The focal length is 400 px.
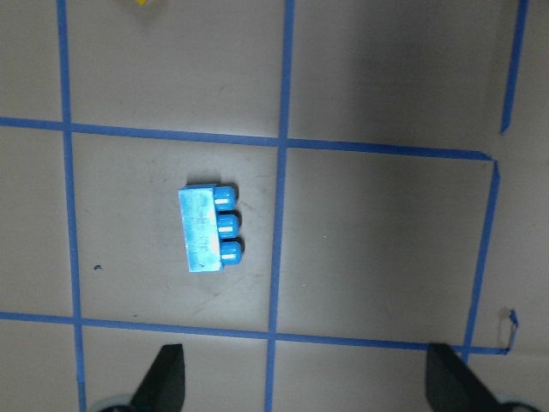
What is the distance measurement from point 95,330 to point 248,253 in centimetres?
21.8

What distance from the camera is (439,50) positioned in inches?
16.52

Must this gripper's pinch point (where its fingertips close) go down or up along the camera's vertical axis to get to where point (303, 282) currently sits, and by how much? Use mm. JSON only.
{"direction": "down", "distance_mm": 33}

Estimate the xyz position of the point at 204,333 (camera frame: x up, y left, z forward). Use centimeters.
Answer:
(-15.6, 9.0, 49.5)

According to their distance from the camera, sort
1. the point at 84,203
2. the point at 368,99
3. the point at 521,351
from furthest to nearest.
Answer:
the point at 521,351 > the point at 84,203 > the point at 368,99

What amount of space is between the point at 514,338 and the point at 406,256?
17.6 cm

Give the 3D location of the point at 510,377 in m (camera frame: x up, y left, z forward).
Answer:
(-0.214, -0.296, 0.500)

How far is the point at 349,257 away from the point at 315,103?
7.18 inches

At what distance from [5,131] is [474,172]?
529mm

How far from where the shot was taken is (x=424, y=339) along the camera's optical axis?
0.492 meters

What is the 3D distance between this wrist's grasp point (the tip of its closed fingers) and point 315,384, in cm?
38.7

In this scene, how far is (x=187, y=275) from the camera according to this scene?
1.571 feet

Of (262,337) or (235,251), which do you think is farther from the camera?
(262,337)

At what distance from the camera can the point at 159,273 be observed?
0.478m

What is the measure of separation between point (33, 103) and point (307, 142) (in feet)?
1.002

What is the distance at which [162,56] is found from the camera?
42.5 centimetres

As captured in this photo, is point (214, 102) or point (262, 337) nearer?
point (214, 102)

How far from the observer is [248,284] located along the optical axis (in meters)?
0.480

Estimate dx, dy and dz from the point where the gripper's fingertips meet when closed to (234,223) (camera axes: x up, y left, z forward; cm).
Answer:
(4.0, 5.9, 27.8)

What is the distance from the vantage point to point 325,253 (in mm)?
470

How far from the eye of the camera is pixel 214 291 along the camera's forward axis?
48.3 cm

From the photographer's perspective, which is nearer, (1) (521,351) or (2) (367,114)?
(2) (367,114)

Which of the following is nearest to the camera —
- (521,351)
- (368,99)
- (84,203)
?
(368,99)

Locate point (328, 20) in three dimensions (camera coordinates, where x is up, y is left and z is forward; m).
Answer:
(0.196, -0.054, 0.415)

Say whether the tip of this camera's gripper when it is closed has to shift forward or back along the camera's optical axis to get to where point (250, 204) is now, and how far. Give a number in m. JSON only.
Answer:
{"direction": "forward", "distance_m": 0.299}

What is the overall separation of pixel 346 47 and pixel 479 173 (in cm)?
20.3

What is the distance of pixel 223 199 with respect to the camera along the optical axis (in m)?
0.430
